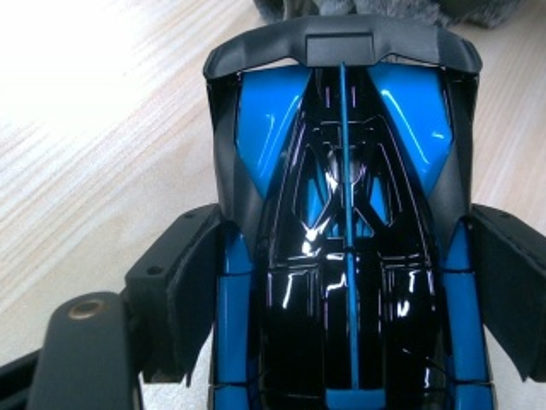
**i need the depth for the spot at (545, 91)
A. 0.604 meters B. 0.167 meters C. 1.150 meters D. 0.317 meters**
B

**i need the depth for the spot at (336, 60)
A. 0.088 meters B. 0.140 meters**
A

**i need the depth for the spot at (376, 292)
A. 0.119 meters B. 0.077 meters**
B

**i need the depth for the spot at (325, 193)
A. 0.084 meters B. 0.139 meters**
A

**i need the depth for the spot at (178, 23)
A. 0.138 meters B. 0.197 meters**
B

